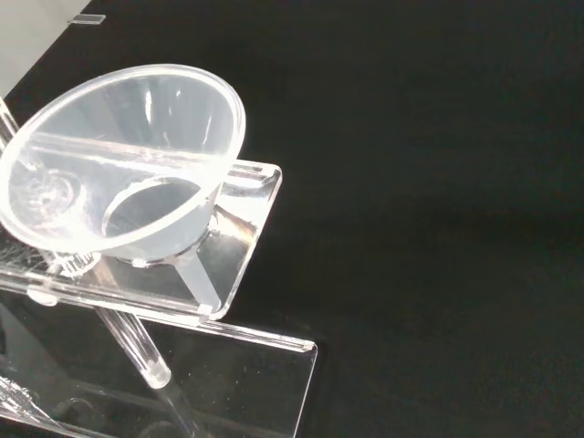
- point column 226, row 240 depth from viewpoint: 0.216 meters
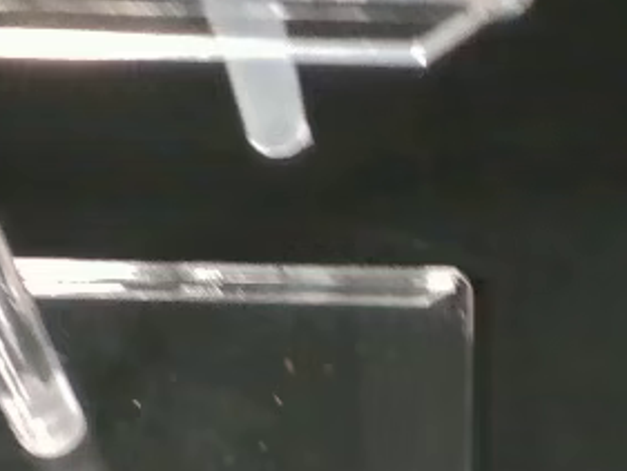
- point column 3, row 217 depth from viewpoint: 0.369 meters
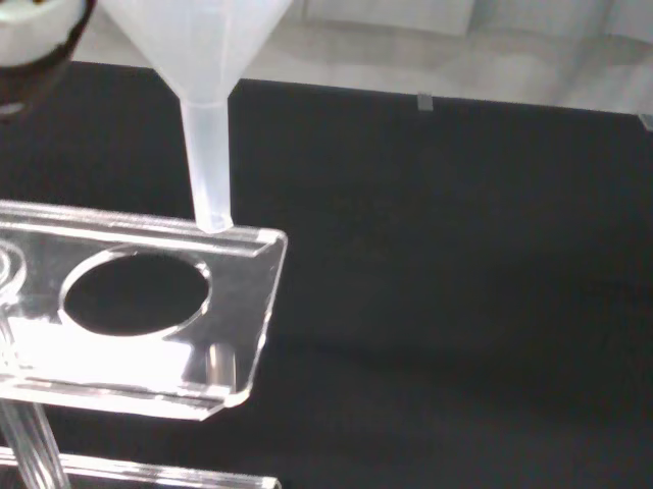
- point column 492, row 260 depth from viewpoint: 0.528 meters
